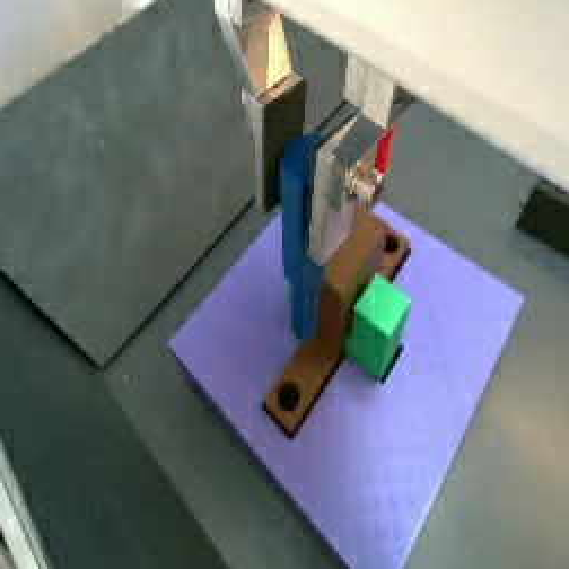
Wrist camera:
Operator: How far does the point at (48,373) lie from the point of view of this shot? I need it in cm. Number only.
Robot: 29.1
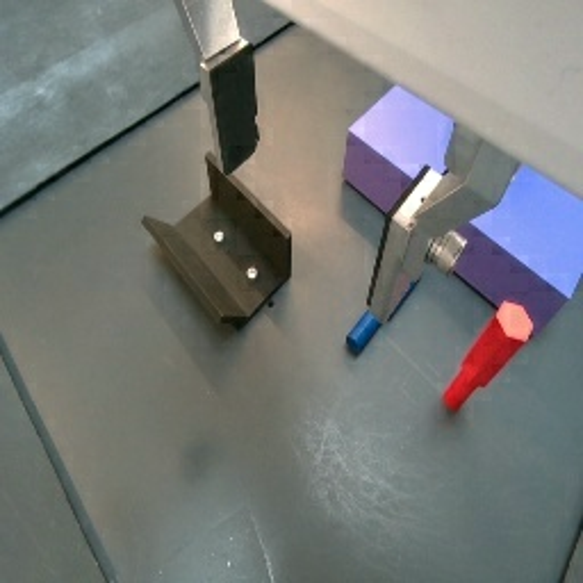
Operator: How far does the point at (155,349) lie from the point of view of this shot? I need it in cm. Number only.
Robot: 32.3
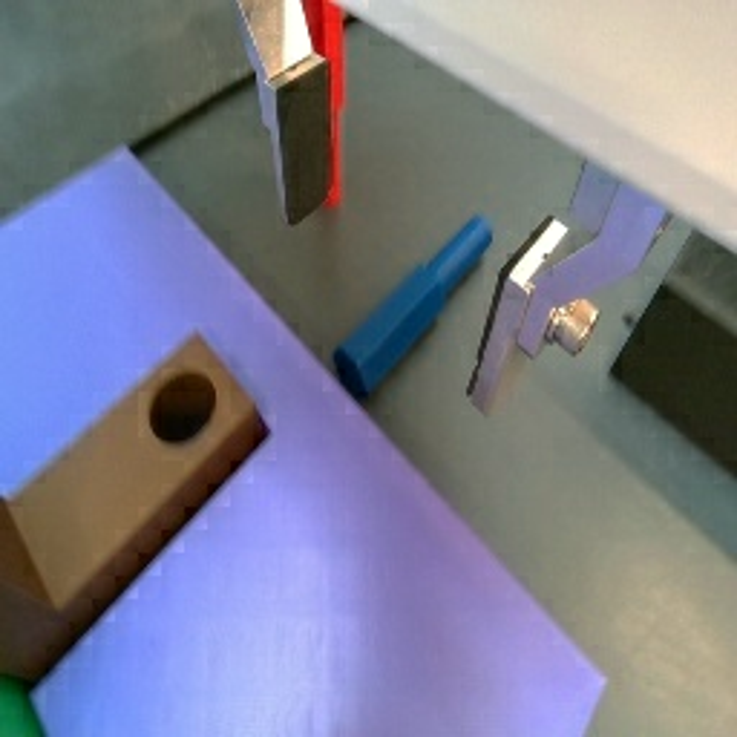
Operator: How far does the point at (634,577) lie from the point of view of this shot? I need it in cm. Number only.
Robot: 17.3
